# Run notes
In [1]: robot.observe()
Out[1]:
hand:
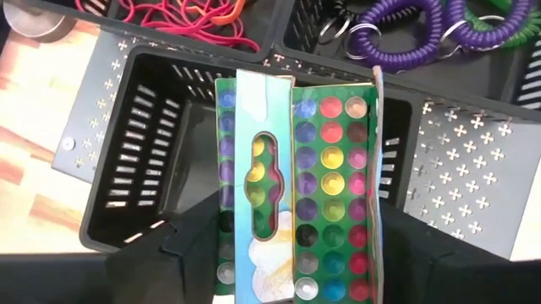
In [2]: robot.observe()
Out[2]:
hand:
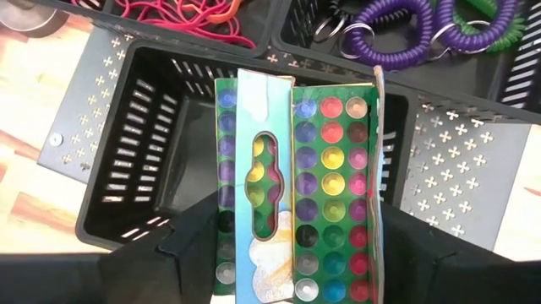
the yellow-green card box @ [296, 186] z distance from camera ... 8 cm
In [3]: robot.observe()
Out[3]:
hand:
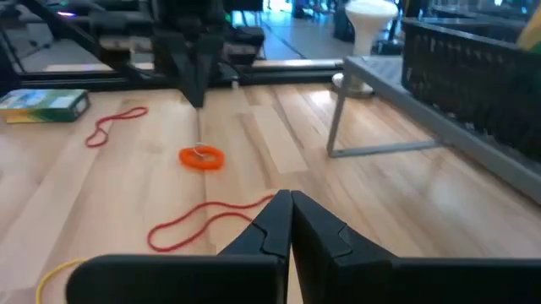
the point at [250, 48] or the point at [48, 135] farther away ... the point at [48, 135]
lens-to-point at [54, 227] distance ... 26 cm
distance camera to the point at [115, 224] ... 27 cm
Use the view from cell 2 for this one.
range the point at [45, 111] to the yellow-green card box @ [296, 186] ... 42 cm
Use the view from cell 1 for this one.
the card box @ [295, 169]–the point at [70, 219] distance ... 39 cm
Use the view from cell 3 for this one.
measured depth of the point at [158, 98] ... 52 cm
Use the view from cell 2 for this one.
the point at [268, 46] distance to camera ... 14 cm
